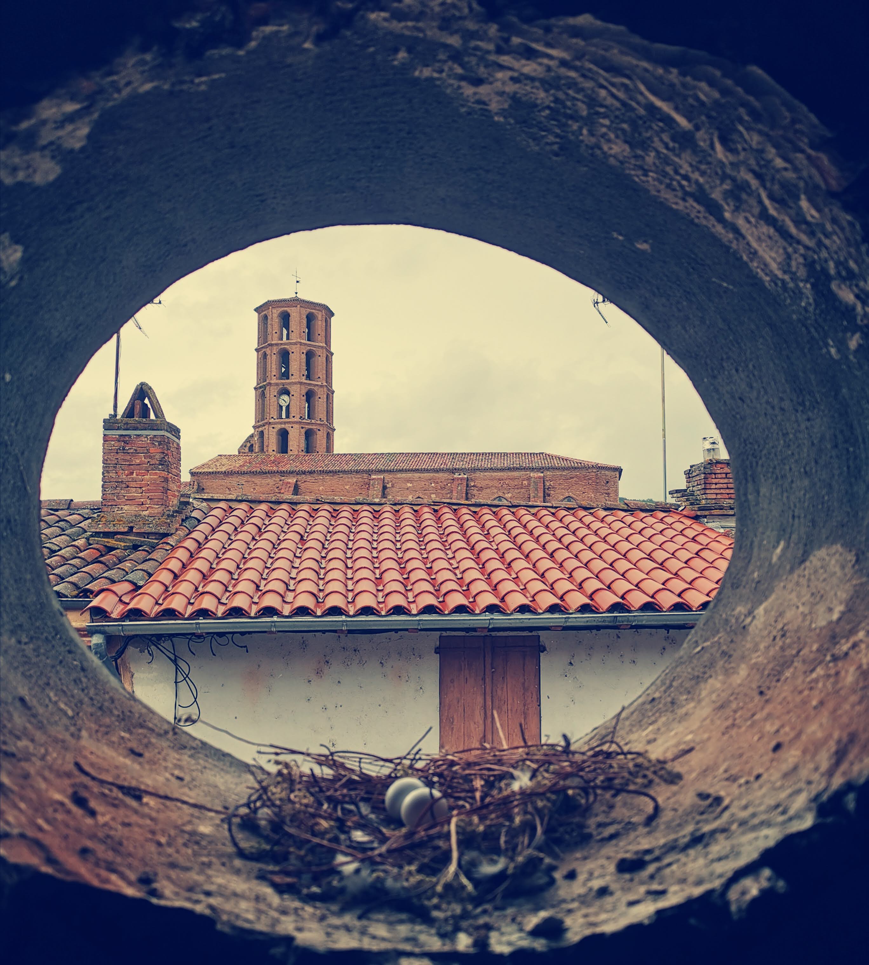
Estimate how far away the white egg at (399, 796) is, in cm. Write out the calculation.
Edges: (416, 778), (388, 814)
Real span ≈ 13.9 cm
Span in pixels = sqrt((416 - 388)^2 + (814 - 778)^2) = 46 px
Focal length ≈ 750 px
Depth = focal length * real span / span in pixels = 750 * 13.9 / 46 = 226.6 cm
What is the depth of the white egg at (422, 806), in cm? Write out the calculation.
Edges: (400, 813), (446, 801)
Real span ≈ 13.5 cm
Span in pixels = sqrt((446 - 400)^2 + (813 - 801)^2) = 48 px
Depth = focal length * real span / span in pixels = 750 * 13.5 / 48 = 210.9 cm
